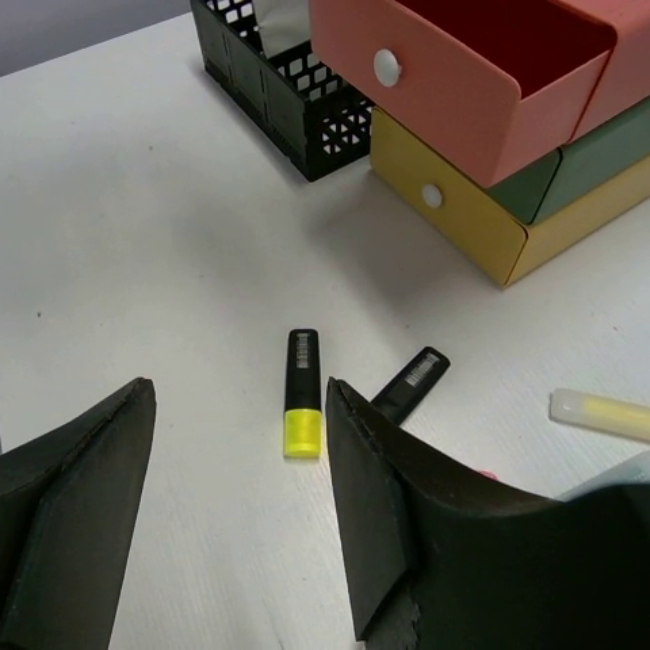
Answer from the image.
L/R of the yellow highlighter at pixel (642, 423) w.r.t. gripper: right
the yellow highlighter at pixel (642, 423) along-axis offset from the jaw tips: 10.0 centimetres
